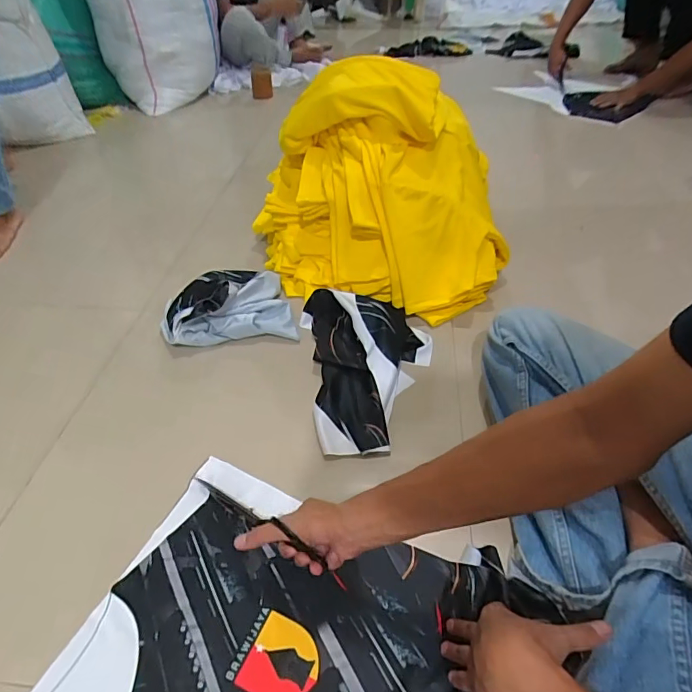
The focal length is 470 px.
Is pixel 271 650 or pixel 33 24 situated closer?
pixel 271 650

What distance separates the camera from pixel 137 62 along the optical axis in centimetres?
181.0

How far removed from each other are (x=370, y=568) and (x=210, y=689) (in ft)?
0.66

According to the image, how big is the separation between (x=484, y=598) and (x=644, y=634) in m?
0.15

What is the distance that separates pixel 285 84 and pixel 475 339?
1.91 metres

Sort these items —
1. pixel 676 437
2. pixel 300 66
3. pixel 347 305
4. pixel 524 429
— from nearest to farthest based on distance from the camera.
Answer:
pixel 676 437
pixel 524 429
pixel 347 305
pixel 300 66

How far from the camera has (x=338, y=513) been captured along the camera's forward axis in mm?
470

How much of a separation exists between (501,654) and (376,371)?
46.6cm

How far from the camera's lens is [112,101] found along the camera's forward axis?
2.03 m

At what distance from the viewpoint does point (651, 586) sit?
43.4cm

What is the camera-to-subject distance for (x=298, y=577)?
54.9 cm

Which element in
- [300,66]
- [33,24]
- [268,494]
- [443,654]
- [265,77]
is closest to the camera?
[443,654]

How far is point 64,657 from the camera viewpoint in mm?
498

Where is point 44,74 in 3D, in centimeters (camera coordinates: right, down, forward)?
(-102.5, -92.4, 159.0)

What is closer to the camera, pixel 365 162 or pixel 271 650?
pixel 271 650

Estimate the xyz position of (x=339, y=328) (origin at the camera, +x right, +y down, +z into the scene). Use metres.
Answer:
(-0.012, -0.030, 0.816)

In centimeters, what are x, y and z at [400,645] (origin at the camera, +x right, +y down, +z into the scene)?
(5.8, 31.5, 49.2)

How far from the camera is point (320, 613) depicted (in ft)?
1.70

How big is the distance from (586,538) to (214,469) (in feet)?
1.54

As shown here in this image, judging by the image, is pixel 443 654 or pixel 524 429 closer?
pixel 524 429

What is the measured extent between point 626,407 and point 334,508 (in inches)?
11.22

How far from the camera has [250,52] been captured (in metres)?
2.27

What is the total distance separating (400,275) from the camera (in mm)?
847
